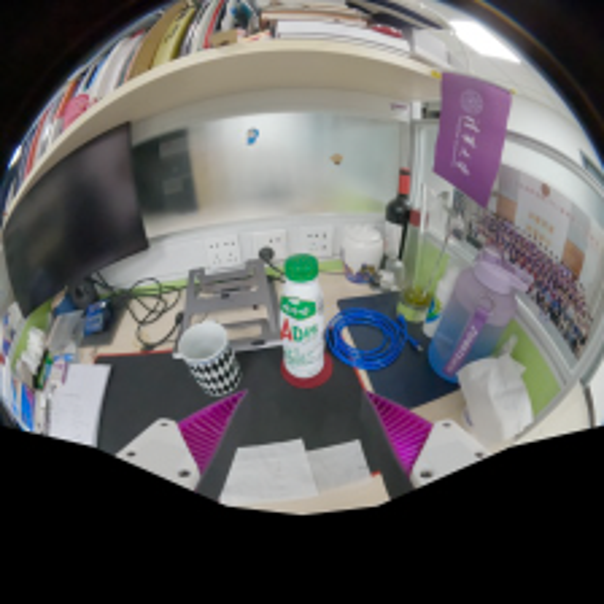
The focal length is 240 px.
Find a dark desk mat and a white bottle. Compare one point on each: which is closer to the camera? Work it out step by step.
Dark desk mat: at (303, 411), depth ≈ 32.0 cm
White bottle: at (303, 319), depth ≈ 28.7 cm
Compare the depths: 28.7 < 32.0
Answer: white bottle
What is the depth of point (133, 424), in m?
0.274
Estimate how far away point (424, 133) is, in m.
0.395
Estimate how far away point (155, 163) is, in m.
0.394
